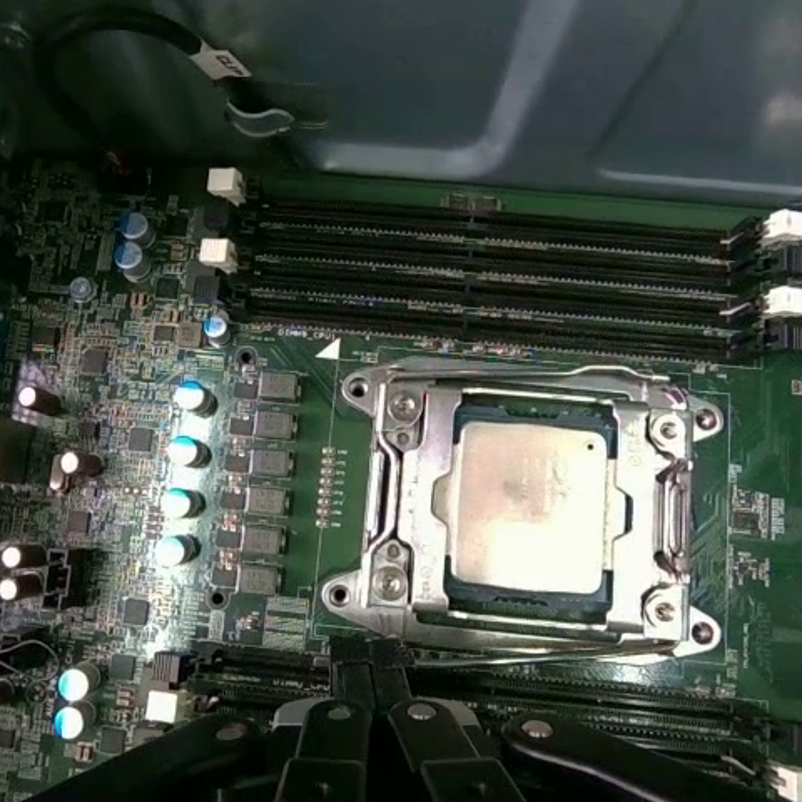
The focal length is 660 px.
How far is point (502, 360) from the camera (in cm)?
18.2
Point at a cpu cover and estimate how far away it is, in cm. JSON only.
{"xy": [416, 502], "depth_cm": 17.1}
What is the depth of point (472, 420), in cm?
17.5
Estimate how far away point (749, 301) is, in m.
0.17
